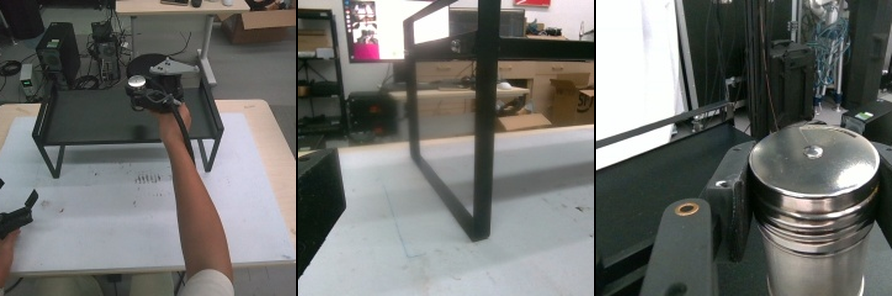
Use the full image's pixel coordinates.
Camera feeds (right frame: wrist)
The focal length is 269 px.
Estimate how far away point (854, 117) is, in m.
1.504
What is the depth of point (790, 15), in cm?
218.8
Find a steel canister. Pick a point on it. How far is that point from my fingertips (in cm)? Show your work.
Where the fingertips would meet: at (806, 162), depth ~ 11.2 cm
Steel canister: at (815, 204), depth ~ 7.0 cm
Forward = object depth - fingertip depth = 7.0 - 11.2 = -4.2 cm
Right of the fingertips ~ -0.1 cm
Down from the fingertips ~ 0.8 cm
Distance = sqrt(forward**2 + right**2 + down**2) = sqrt((-4.2)**2 + (-0.1)**2 + 0.8**2) = 4.3 cm
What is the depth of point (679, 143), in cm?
32.3
